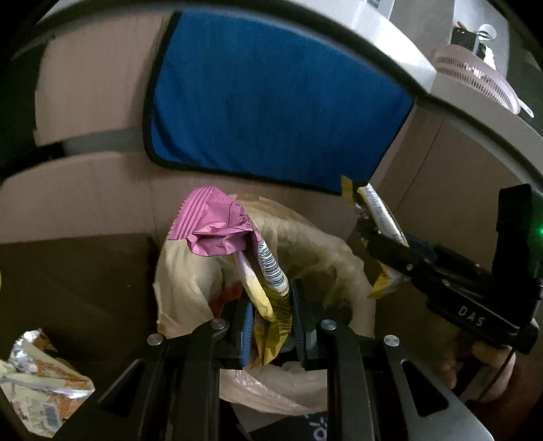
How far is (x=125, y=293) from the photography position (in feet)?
0.60

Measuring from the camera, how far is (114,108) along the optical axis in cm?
14.1

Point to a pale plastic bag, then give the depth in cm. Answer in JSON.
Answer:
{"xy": [305, 233], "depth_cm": 29.3}

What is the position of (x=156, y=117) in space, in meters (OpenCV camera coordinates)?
(-0.112, -0.108, 0.161)

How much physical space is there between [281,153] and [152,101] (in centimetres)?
16.6

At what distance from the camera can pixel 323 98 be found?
214 millimetres

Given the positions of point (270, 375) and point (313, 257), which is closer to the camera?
point (270, 375)

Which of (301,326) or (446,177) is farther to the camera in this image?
(446,177)

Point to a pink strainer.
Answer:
(475, 78)

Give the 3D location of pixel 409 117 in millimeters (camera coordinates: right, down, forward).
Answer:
(256, -206, 284)

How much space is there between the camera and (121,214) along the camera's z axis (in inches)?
8.92

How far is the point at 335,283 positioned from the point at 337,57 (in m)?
0.29

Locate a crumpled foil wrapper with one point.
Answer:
(40, 379)

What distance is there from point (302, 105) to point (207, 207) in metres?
0.19

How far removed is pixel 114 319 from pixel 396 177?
0.49 metres

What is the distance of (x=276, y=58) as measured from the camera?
0.16 metres

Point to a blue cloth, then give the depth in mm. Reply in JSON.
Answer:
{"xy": [271, 101], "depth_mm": 199}

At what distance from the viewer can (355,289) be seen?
0.24m

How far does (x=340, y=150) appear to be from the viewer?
0.922 ft

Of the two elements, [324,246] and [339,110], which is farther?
[324,246]

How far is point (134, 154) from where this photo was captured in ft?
0.61
